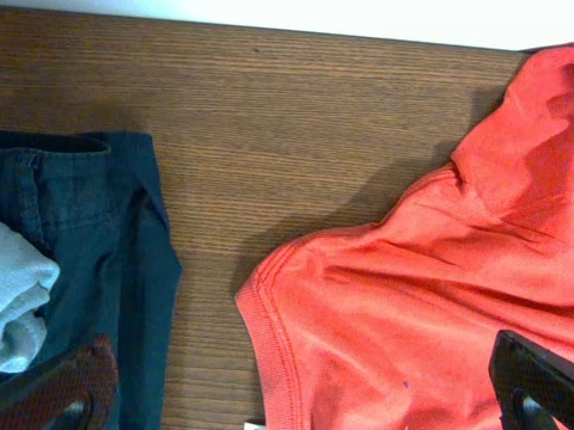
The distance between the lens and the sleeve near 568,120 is 24.4cm.
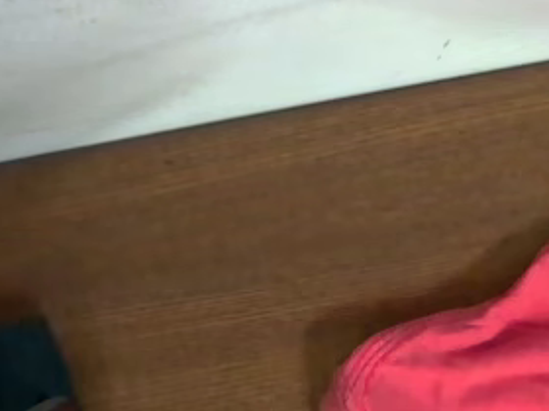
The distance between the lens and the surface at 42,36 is 24.4cm.
